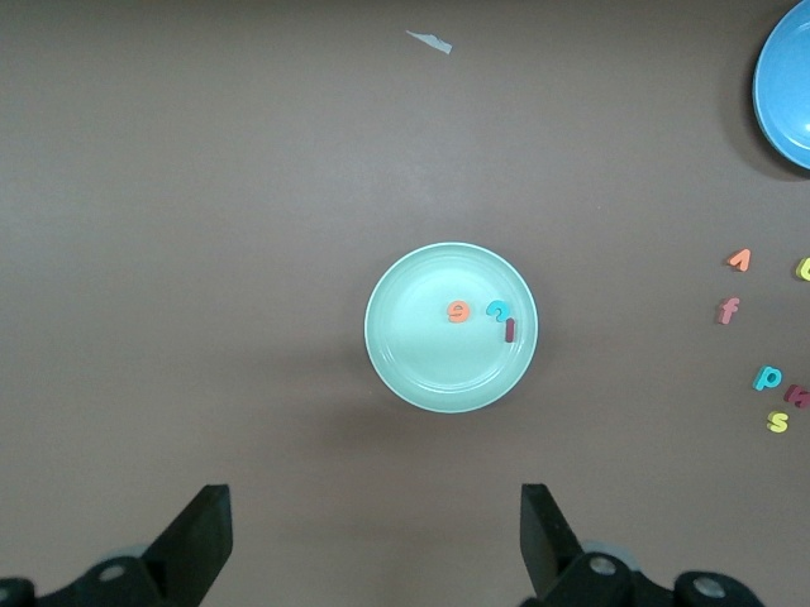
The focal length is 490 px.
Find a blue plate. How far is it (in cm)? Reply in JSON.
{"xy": [448, 366], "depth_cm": 58.3}
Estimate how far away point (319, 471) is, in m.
0.605
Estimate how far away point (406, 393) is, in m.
0.575
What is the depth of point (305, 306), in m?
0.581
